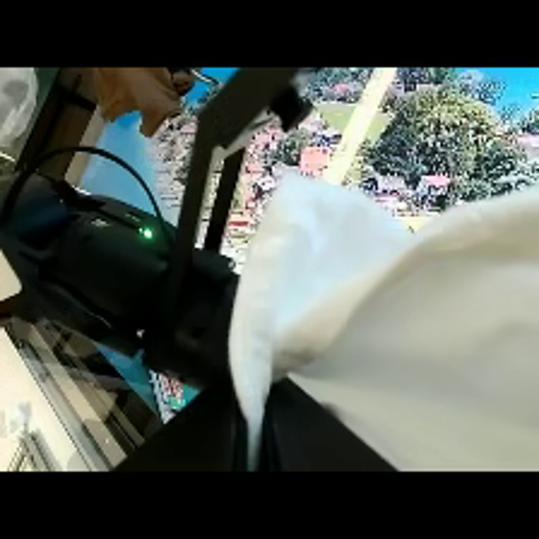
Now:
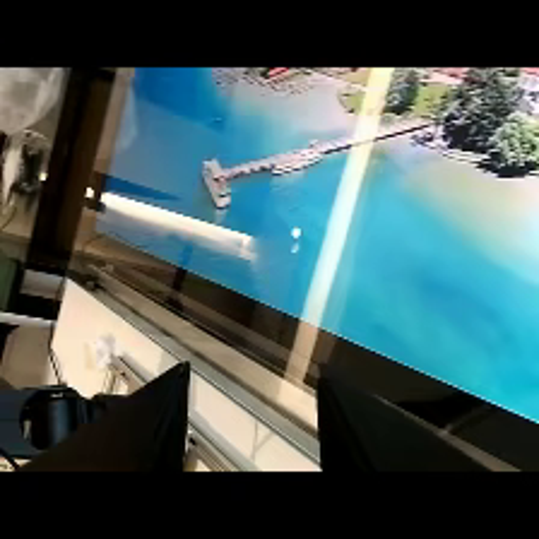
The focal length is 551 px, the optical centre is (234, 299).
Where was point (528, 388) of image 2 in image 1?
out of view
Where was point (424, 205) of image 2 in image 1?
hidden
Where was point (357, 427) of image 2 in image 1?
on the gripper
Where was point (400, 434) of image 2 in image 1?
on the gripper
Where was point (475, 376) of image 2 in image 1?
out of view
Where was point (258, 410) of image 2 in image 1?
out of view
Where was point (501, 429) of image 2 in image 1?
out of view
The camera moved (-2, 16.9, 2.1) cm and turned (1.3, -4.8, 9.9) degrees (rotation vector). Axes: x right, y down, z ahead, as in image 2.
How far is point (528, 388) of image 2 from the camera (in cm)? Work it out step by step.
Same point in image 1: out of view, so can't triangulate
Depth ≈ 32.0 cm
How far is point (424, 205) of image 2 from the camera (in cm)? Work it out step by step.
Same point in image 1: hidden, so can't triangulate
Depth ≈ 40.0 cm
